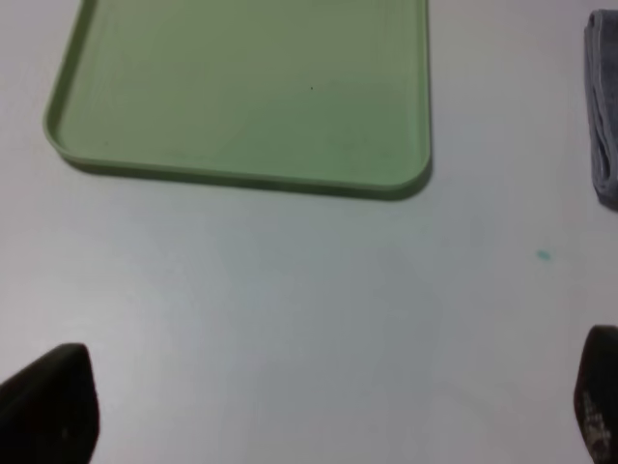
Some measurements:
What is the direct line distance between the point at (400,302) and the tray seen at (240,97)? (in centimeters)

19.2

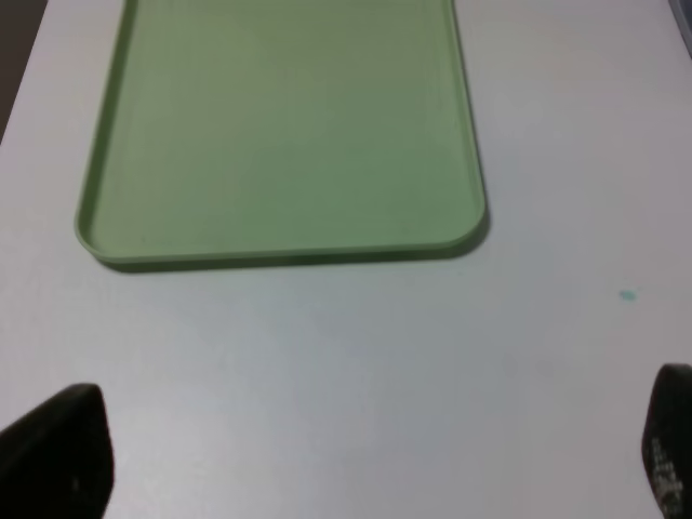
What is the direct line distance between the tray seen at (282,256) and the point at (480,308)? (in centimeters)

12.9

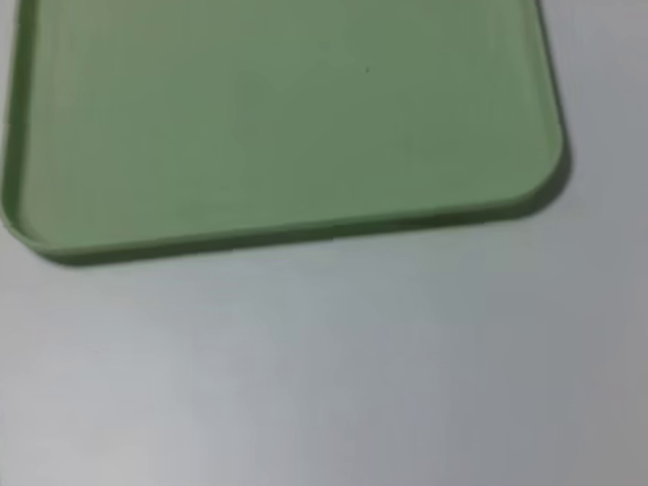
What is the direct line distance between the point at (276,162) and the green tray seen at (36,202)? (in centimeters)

11.7

